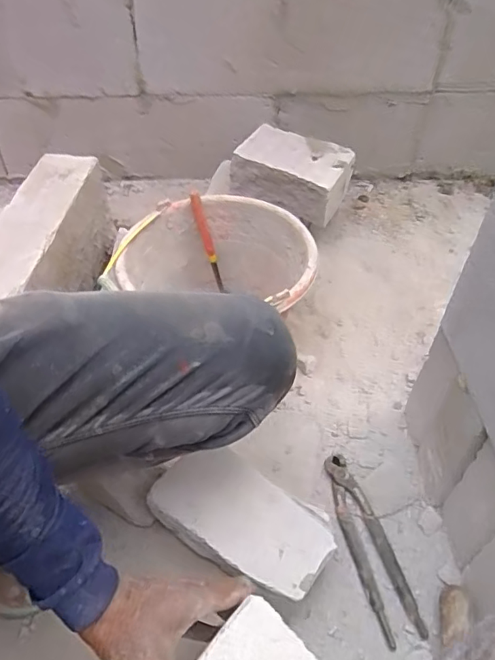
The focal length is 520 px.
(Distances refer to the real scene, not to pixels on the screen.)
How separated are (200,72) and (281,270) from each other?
0.468 meters

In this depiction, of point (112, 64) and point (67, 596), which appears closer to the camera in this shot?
point (67, 596)

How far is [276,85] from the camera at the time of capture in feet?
3.321

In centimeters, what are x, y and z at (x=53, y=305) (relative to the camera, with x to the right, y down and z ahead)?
(-17.4, -2.2, 46.2)

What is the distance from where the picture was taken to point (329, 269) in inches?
38.84

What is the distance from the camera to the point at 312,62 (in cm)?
97.7

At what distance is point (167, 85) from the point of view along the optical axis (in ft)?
3.324

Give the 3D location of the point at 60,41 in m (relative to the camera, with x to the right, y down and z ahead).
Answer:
(-0.355, -0.547, 0.950)

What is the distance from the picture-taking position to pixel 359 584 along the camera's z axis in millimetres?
617

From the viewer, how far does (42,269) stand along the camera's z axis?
0.711 m

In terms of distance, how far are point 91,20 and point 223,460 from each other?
32.82 inches

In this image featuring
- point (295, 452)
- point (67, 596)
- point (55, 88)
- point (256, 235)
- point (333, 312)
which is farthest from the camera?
point (55, 88)

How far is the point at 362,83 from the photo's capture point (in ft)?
3.328

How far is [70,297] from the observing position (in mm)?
470

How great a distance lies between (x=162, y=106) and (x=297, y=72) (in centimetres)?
28.3

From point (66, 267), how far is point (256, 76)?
545 millimetres

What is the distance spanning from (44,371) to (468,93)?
1.002 m

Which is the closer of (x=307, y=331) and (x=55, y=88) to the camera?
(x=307, y=331)

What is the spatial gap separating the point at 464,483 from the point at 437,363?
140 mm

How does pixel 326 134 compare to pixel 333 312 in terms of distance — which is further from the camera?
pixel 326 134

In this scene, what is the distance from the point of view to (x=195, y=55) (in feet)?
3.196

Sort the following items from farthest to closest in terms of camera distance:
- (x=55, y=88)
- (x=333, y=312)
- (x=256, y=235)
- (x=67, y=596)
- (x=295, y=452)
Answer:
(x=55, y=88) → (x=333, y=312) → (x=256, y=235) → (x=295, y=452) → (x=67, y=596)

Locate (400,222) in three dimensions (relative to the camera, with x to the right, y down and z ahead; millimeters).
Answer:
(316, -222, 1063)
